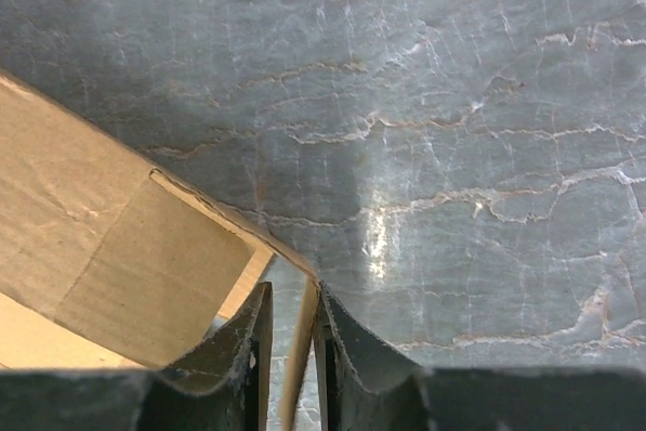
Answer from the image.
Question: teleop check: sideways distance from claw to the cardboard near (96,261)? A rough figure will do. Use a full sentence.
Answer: The off-center distance of the cardboard near (96,261) from the gripper centerline is 6 cm left.

